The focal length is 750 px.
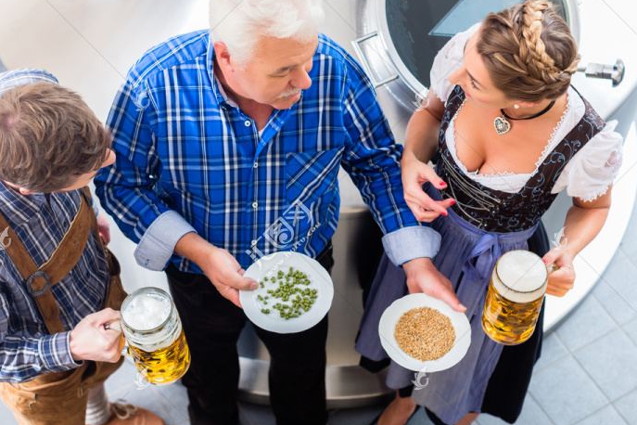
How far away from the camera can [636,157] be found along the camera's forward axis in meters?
2.97

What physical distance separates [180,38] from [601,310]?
186cm

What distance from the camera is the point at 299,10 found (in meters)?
1.36

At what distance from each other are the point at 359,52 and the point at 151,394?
51.0 inches

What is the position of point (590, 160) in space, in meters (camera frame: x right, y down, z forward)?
(0.54, -0.10, 1.53)

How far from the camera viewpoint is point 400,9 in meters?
2.22

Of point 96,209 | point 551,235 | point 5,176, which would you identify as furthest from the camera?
point 551,235

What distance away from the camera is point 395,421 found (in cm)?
231

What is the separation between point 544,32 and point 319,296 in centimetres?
71

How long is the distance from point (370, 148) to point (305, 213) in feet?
0.69

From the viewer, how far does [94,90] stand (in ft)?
7.14

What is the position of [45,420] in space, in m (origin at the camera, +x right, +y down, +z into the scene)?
(-0.68, 0.52, 1.82)

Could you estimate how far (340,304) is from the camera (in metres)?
2.24

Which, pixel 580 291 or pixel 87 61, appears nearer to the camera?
pixel 87 61

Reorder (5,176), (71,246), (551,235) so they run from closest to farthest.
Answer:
(5,176) < (71,246) < (551,235)

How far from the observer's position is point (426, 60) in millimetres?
2208

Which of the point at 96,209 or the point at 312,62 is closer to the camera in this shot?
the point at 312,62

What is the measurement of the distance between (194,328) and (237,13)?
864mm

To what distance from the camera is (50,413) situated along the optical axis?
5.91ft

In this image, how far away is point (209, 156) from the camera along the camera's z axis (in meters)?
1.56

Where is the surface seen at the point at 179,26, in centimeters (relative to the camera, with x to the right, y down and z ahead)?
(-41, -55, 221)

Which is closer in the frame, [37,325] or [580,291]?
[37,325]

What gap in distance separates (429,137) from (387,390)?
99 centimetres
